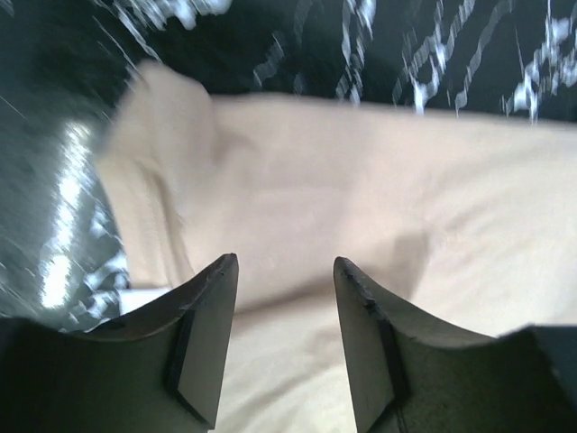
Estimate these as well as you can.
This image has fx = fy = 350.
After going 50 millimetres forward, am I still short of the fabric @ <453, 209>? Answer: Yes.
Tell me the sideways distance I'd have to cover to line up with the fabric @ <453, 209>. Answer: 135 millimetres to the right, roughly.
